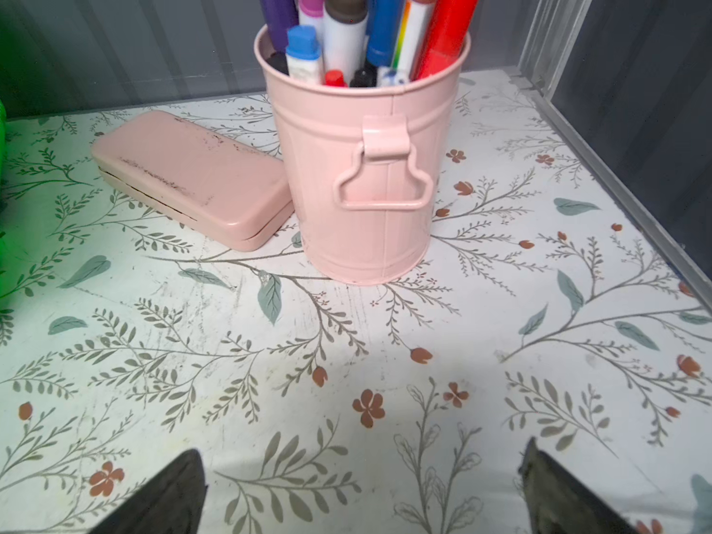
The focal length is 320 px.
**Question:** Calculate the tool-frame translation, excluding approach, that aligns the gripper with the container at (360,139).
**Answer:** 4 millimetres left, 77 millimetres up

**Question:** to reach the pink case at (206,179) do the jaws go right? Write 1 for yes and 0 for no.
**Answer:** 0

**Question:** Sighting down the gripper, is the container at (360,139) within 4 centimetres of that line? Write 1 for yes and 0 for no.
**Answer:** 0

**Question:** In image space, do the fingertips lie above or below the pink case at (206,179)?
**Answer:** below

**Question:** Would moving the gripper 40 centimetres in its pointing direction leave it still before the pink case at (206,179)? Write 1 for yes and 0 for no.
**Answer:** 0

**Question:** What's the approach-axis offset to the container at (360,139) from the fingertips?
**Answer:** 87 millimetres

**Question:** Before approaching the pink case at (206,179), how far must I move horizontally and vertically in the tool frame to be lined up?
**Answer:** 114 millimetres left, 47 millimetres up

